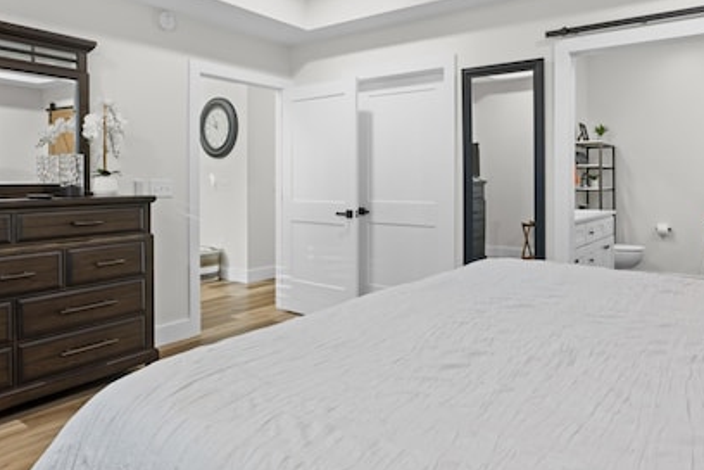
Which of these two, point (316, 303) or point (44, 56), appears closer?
point (44, 56)

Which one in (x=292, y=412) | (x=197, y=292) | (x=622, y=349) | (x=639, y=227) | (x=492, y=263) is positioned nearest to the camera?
(x=292, y=412)

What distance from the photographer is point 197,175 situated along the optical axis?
167 inches

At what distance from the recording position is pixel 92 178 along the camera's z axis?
139 inches

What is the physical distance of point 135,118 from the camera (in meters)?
3.83

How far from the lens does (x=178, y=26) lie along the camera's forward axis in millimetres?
4015

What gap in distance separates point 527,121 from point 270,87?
2.25 meters

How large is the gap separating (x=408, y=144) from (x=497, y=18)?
3.77ft

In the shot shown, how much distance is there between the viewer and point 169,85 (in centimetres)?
399

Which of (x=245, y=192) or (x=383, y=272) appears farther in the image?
(x=245, y=192)

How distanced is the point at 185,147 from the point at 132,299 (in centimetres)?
129

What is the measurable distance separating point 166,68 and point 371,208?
74.4 inches

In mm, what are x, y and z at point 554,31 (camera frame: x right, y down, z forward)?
(1333, -1333, 3434)

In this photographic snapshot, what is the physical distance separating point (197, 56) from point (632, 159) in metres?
4.61

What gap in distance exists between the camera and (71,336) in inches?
120

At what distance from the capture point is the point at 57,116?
340cm

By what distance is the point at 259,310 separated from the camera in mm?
5101

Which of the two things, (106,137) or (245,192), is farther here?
(245,192)

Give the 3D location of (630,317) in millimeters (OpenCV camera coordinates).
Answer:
(850, 246, 1662)

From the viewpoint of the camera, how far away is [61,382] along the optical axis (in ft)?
9.87

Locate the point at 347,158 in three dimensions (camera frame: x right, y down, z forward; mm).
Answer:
(-30, -634, 4445)

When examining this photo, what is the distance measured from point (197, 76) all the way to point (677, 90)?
480 cm

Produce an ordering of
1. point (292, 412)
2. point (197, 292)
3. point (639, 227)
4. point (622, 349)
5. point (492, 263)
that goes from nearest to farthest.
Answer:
1. point (292, 412)
2. point (622, 349)
3. point (492, 263)
4. point (197, 292)
5. point (639, 227)
